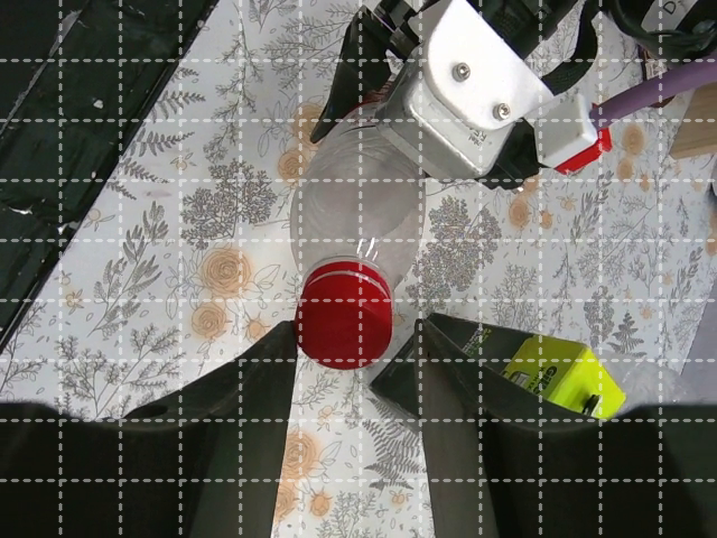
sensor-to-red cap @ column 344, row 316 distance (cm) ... 13.2
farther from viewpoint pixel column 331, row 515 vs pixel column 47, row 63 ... pixel column 331, row 515
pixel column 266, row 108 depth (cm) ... 36.8
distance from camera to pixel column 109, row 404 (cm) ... 33.1
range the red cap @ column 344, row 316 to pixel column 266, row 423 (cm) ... 4.1
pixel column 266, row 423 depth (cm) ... 10.1
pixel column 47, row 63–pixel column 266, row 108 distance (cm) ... 15.5
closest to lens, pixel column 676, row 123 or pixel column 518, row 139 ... pixel column 518, row 139
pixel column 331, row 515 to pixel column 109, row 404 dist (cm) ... 21.9
